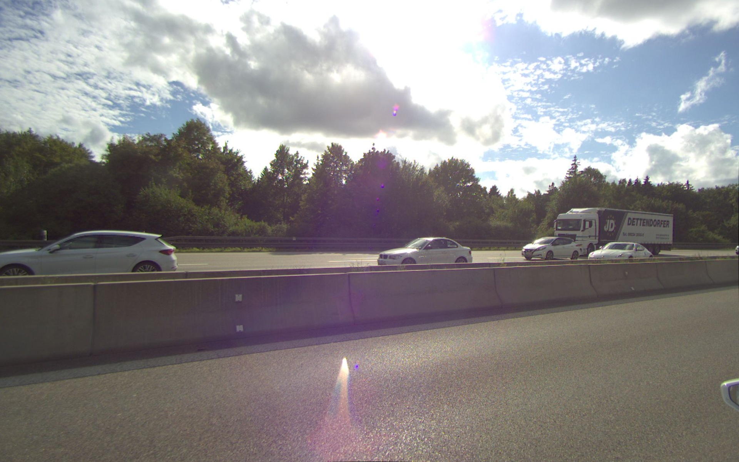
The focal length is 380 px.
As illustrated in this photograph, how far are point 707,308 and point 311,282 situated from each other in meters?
8.46

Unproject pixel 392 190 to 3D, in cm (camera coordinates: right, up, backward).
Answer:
(266, 540, -4903)

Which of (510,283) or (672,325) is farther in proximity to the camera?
(510,283)

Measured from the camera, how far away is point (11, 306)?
13.9 feet

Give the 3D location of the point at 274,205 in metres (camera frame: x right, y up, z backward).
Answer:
(-13.71, 3.81, -53.19)

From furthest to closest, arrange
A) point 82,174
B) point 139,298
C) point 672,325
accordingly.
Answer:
point 82,174
point 672,325
point 139,298

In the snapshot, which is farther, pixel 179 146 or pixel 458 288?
pixel 179 146

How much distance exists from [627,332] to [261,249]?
24472mm

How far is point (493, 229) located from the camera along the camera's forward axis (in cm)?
4800

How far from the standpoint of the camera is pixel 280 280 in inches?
231

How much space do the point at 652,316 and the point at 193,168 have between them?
38.8 metres

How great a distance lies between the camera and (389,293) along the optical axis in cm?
679

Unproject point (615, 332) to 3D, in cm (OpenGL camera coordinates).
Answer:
(386, -151, -601)

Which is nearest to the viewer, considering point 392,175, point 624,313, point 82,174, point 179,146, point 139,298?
point 139,298

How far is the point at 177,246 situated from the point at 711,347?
11.8 metres

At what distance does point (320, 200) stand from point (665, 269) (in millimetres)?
30560

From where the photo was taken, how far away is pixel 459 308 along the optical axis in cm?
739

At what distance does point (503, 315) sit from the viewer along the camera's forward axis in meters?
7.09

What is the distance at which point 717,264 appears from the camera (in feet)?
46.3

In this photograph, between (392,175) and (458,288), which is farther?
(392,175)

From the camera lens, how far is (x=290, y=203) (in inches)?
2200

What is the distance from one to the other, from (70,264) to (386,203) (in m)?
34.0

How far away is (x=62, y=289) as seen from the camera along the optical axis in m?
4.52
